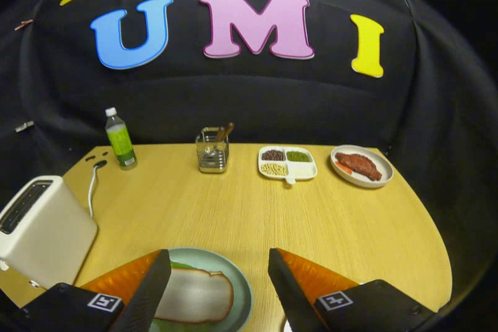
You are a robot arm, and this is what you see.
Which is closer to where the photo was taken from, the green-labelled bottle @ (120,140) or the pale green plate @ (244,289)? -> The pale green plate.
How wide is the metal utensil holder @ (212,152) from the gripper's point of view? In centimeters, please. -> 8.2cm.
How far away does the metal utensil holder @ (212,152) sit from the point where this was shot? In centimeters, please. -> 50.9cm.
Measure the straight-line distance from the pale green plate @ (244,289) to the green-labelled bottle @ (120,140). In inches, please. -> 21.0in.
